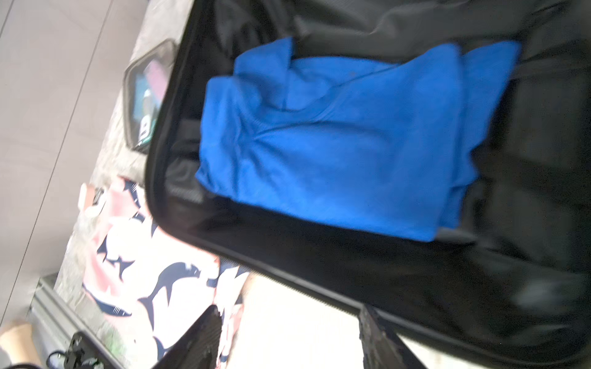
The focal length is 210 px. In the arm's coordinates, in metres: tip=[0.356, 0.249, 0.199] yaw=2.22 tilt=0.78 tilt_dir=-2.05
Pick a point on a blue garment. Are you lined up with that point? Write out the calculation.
Blue garment: at (337, 141)
Where the gripper would land if lowered straight down: (319, 287)
Gap right in the image: about 0.015 m
Gap up in the image: about 0.129 m
Image right, in the arm's axes = (cos(yaw), sin(yaw)) = (cos(2.22), sin(2.22)) = (-0.605, 0.797)
Image up, in the arm's axes = (-sin(yaw), cos(yaw)) = (-0.797, -0.605)
Move = gap right * image right + gap up * image up = 0.015 * (-0.605, 0.797) + 0.129 * (-0.797, -0.605) = (-0.112, -0.066) m
New position = tip + move = (0.356, 0.249) + (-0.112, -0.066) = (0.244, 0.183) m
Distance to move = sqrt((-0.112)^2 + (-0.066)^2) = 0.130 m
Lined up (within 0.02 m)? 0.130 >= 0.02, so no
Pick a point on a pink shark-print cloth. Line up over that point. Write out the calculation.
Pink shark-print cloth: at (152, 282)
Where the gripper would land if lowered straight down: (319, 287)
Gap right in the image: about -0.337 m
Gap up in the image: about -0.030 m, after correcting for the viewing angle (in raw pixels, the point is above the landing spot)
Image right, in the arm's axes = (cos(yaw), sin(yaw)) = (cos(2.22), sin(2.22)) = (-0.605, 0.797)
Image up, in the arm's axes = (-sin(yaw), cos(yaw)) = (-0.797, -0.605)
Move = gap right * image right + gap up * image up = -0.337 * (-0.605, 0.797) + (-0.030) * (-0.797, -0.605) = (0.228, -0.250) m
New position = tip + move = (0.356, 0.249) + (0.228, -0.250) = (0.584, -0.001) m
Distance to move = sqrt(0.228^2 + (-0.250)^2) = 0.338 m
Lined up already (within 0.02 m)? 0.338 >= 0.02, so no
